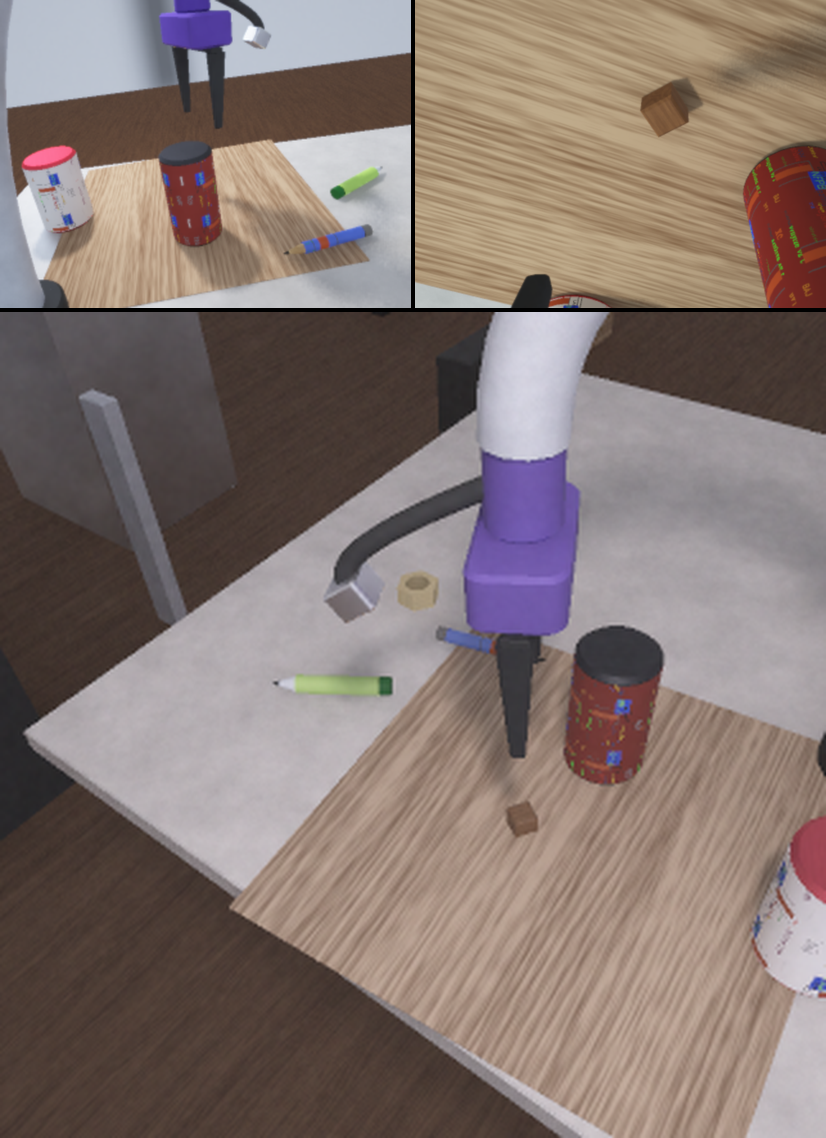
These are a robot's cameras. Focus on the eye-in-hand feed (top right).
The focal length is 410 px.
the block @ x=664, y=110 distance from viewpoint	8.4 inches.
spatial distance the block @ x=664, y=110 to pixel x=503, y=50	3.6 inches.
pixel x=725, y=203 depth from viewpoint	10.6 inches.
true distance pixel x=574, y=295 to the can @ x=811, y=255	8.4 inches.
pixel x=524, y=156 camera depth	10.4 inches.
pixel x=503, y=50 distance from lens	8.9 inches.
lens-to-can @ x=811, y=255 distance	6.8 inches.
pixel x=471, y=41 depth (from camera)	8.8 inches.
